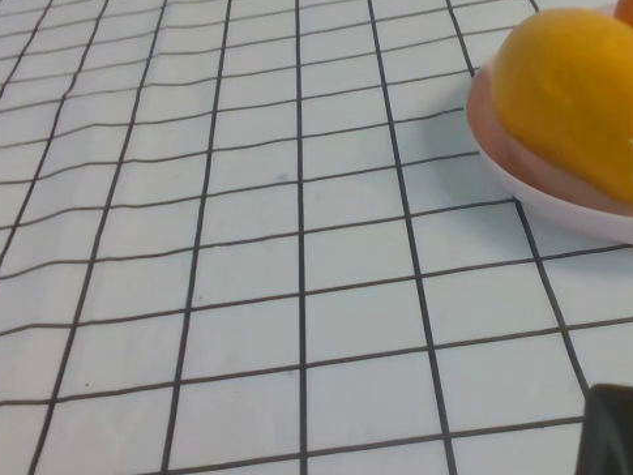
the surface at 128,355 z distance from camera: 310 mm
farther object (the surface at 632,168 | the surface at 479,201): The surface at 479,201
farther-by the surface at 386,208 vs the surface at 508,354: 76 mm
